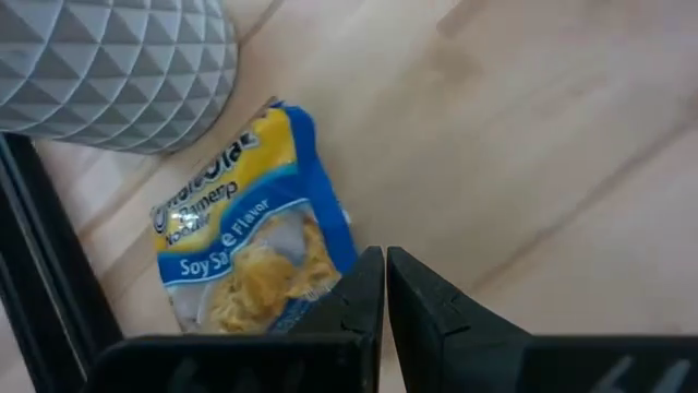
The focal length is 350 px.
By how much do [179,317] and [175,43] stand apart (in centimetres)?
15.1

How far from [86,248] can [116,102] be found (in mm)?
158

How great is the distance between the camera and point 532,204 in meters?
0.173

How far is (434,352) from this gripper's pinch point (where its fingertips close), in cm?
5.0

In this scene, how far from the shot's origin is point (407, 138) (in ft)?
0.642

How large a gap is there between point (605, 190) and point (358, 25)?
0.159 m

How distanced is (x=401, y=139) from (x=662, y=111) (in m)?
0.119

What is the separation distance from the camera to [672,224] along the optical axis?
0.506 feet

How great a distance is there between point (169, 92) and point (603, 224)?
0.765 ft

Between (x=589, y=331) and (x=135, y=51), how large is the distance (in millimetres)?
253

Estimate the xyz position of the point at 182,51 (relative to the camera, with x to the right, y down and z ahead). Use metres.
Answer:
(-0.093, -0.081, 0.193)

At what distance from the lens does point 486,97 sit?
183 mm

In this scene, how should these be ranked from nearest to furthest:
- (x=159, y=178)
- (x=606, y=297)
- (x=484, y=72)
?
(x=606, y=297), (x=484, y=72), (x=159, y=178)

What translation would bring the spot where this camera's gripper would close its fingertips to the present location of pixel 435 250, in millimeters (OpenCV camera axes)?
(34, 8, 78)

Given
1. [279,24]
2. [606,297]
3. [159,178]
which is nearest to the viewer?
[606,297]

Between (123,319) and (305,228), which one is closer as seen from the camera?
(305,228)

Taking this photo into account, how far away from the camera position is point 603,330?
160 millimetres

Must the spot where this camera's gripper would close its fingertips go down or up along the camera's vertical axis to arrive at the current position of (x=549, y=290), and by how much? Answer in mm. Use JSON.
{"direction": "down", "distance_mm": 25}

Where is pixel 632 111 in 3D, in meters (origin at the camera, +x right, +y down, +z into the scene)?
(0.130, -0.041, 0.162)

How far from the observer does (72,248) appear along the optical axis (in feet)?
0.891

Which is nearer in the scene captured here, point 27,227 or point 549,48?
point 549,48

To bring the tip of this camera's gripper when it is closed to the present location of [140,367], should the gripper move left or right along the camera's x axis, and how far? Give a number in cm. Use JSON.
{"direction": "left", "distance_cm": 3.2}

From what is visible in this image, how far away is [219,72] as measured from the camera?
0.221m

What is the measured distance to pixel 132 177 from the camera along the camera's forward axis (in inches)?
10.31

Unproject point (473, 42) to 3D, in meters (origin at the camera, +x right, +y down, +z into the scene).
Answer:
(0.065, -0.084, 0.187)

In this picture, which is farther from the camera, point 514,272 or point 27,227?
point 27,227

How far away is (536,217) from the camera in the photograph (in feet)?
0.565
